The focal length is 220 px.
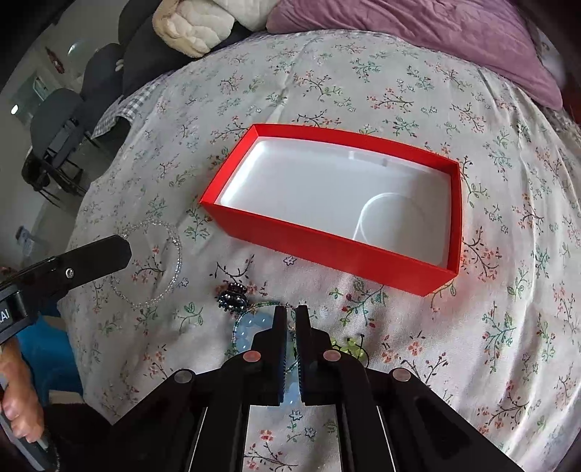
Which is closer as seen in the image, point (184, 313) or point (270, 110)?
point (184, 313)

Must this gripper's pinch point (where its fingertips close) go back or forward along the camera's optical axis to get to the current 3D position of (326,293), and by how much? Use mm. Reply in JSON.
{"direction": "forward", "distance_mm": 35}

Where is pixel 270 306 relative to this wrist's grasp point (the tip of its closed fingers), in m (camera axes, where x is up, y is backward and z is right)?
(-0.003, -0.042, -0.017)

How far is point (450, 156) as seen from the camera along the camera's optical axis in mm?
174

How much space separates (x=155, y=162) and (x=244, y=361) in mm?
344

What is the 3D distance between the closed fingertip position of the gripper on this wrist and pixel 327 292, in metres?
0.04

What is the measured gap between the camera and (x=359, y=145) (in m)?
0.15

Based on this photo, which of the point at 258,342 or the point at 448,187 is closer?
the point at 258,342

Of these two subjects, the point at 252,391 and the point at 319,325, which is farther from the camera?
the point at 319,325

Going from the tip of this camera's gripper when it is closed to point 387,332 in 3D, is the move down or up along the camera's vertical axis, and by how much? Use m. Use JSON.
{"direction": "down", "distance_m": 0.018}

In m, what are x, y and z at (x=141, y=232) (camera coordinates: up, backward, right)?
(0.028, -0.230, -0.185)

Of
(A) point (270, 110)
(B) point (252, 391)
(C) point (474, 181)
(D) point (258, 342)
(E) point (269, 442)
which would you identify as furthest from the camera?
(A) point (270, 110)

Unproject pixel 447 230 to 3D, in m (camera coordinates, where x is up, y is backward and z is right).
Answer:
(0.017, -0.122, 0.104)

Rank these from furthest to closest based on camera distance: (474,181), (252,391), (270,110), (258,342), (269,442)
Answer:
(270,110), (474,181), (269,442), (258,342), (252,391)

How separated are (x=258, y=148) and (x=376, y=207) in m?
0.12

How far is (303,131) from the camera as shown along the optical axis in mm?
166

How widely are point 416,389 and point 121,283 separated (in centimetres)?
28.7

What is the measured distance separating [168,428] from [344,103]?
1.053ft

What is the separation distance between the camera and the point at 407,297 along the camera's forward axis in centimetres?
14.9

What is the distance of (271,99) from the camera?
10.19 inches

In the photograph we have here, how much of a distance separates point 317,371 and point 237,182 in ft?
0.51

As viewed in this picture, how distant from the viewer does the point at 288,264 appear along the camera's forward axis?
179mm

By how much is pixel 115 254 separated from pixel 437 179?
21.7 centimetres

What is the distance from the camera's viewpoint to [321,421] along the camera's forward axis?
130mm

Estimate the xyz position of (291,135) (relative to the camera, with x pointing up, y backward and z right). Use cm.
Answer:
(10.4, -17.4, 0.0)

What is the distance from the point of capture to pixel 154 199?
9.70 inches

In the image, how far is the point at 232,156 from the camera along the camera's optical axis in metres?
0.17
